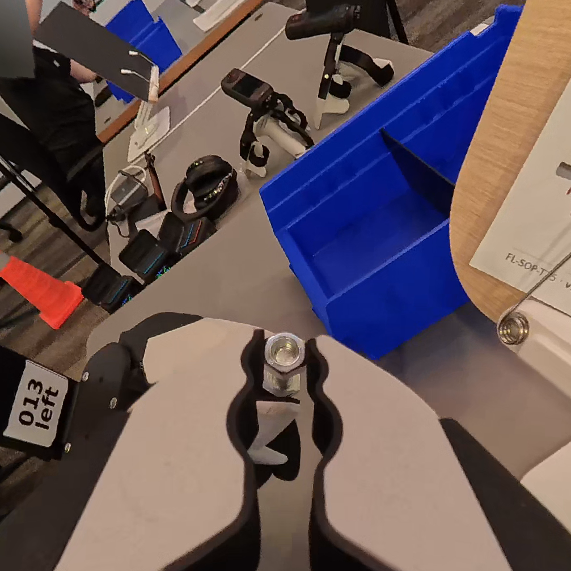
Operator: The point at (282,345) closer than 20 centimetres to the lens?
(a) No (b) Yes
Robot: (b) Yes
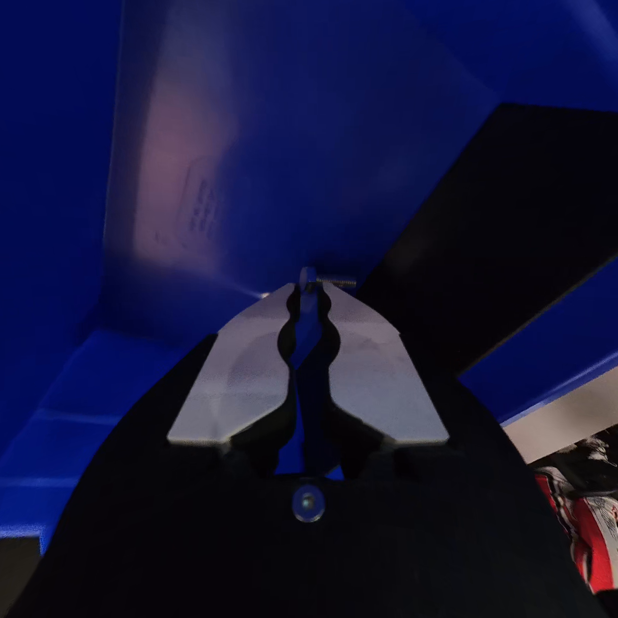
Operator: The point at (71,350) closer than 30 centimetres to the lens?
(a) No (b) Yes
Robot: (b) Yes
